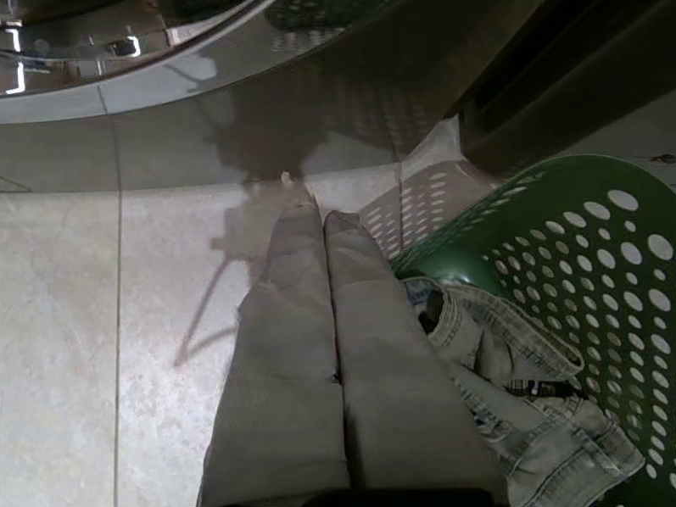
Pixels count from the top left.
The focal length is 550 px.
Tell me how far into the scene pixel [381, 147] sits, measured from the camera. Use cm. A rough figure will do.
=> 58 cm
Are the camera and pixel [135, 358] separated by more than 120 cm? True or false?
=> false
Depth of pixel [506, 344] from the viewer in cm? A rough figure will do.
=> 58 cm
